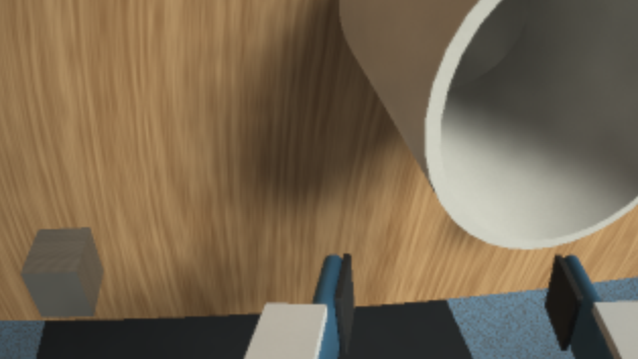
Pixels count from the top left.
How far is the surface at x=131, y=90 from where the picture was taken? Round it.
0.16 m
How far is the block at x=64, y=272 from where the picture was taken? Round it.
0.17 m
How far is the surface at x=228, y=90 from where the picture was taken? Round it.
0.17 m
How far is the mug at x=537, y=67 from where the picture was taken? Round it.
0.15 m
